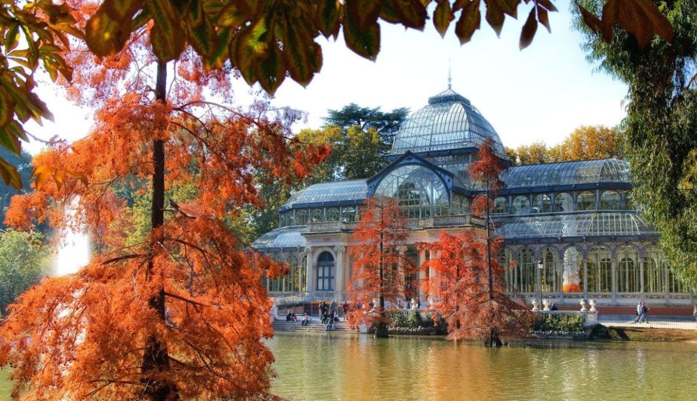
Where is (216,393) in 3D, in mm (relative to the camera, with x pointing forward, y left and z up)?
(8359, 1545, -2248)

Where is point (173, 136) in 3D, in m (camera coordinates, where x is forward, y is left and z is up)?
(9.64, 2.36, 0.86)

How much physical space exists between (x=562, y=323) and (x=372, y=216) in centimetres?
971

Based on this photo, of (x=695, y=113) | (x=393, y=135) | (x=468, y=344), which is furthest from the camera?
(x=393, y=135)

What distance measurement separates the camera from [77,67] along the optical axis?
923 centimetres

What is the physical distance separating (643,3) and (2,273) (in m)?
44.9

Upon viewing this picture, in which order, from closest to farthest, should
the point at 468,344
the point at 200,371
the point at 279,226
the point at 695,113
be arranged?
the point at 200,371 → the point at 695,113 → the point at 468,344 → the point at 279,226

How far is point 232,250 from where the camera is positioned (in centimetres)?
897

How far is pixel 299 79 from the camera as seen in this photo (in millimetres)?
2586

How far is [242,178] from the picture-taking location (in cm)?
956

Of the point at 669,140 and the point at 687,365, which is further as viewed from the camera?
the point at 687,365

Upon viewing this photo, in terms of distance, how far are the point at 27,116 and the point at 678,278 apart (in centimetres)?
1678

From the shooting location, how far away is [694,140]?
14977mm

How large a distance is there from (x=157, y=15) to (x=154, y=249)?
6.74m

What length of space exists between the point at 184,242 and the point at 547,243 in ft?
118

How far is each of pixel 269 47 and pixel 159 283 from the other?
644cm

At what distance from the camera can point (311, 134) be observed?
63.4m

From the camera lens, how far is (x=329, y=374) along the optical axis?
63.8ft

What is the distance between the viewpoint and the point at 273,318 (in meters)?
39.5

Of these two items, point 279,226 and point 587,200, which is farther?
point 279,226

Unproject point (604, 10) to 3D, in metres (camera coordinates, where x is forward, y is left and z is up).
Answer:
(2.75, -0.98, 0.73)

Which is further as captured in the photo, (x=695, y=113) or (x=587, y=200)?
(x=587, y=200)

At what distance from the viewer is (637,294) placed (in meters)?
38.9
